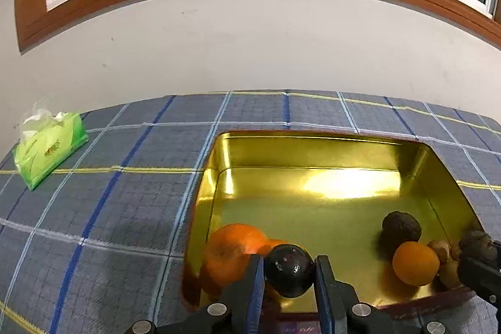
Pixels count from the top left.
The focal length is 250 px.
Teleop here, how wide is the shiny dark round fruit seen at [289, 269] so I can set the jaws? 2.5 centimetres
How far away does the dark wrinkled fruit seen at [476, 245] sit from the point where this was shot? 12.7 centimetres
